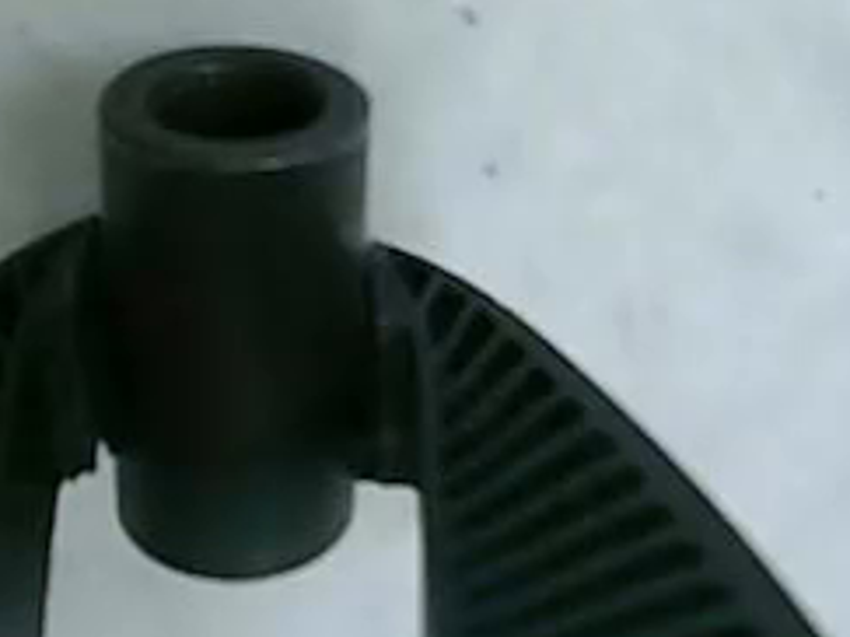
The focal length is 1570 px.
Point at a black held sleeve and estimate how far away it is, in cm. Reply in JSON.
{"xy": [229, 313], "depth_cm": 11.1}
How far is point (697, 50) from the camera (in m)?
0.12
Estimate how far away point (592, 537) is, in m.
0.10
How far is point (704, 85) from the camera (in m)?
0.12
